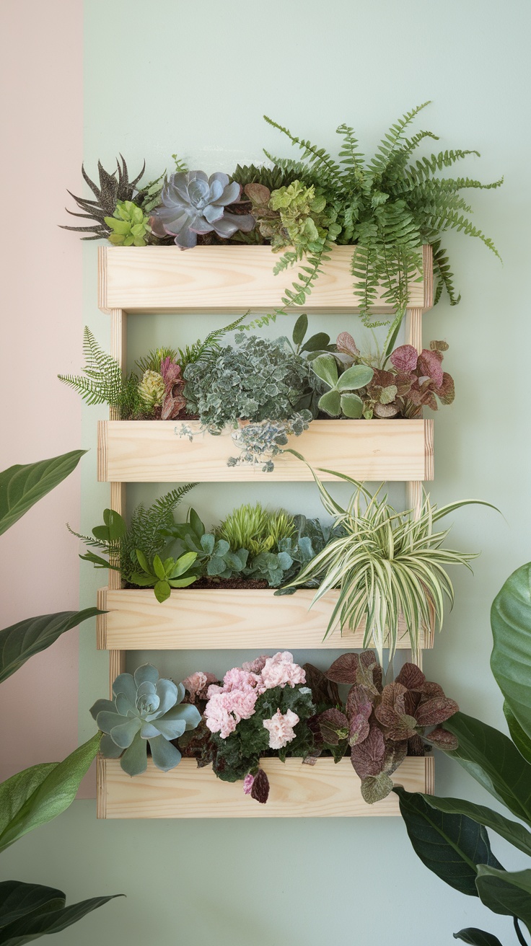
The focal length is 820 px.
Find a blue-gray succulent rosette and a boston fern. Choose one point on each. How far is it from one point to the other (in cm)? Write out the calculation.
Blue-gray succulent rosette: pixel (144, 720), depth ≈ 144.9 cm
Boston fern: pixel (382, 212), depth ≈ 147.8 cm
Difference across the image ≈ 100.2 cm
Depth difference = 147.8 - 144.9 = 2.9 cm
Distance = √(difference across the image² + depth difference²) = √(100.2² + 2.9²) = 100.2 cm
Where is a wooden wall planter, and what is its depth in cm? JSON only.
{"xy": [231, 798], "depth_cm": 149.1}
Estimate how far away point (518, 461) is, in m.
1.652
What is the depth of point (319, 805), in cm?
148.1
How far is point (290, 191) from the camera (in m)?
1.449
